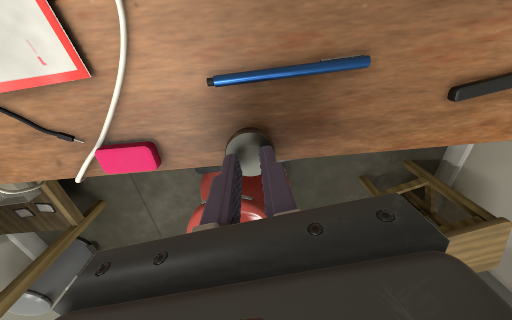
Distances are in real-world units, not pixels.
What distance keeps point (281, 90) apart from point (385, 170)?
3.987ft

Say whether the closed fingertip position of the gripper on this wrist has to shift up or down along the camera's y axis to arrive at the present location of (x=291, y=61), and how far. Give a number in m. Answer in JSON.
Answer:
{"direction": "up", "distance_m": 0.074}

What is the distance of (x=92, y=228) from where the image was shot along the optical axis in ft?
4.147

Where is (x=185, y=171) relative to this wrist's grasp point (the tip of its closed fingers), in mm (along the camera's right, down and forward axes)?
(-397, 65, 912)

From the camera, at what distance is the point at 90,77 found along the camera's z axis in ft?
0.462

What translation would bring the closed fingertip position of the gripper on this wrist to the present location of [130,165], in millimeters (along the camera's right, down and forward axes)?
(-106, 4, 13)

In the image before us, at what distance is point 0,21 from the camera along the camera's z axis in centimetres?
11.4

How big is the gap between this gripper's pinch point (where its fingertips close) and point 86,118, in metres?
0.141

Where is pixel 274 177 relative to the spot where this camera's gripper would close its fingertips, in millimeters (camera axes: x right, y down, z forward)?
(15, 10, -46)

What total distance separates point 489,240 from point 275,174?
107.9cm

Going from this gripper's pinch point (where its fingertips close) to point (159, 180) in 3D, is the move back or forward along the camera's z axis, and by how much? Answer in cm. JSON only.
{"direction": "forward", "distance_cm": 93.7}

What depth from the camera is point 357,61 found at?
0.439ft

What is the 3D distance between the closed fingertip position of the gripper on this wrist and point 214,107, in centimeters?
5.3

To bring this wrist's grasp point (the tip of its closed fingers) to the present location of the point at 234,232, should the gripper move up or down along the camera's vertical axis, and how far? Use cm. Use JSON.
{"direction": "down", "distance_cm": 2.4}

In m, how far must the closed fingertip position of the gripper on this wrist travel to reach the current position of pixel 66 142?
0.165

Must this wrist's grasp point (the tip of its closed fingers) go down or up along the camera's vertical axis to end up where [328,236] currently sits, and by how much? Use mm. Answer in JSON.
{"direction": "down", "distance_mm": 22}

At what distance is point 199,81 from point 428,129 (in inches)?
8.07

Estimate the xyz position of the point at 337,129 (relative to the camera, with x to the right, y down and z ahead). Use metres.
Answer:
(0.073, -0.027, 0.167)

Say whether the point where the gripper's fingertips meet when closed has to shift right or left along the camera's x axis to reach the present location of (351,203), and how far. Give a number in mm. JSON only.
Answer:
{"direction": "right", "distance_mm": 36}

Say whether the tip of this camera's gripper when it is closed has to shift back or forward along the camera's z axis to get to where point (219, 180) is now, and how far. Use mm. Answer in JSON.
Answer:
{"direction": "back", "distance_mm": 36}
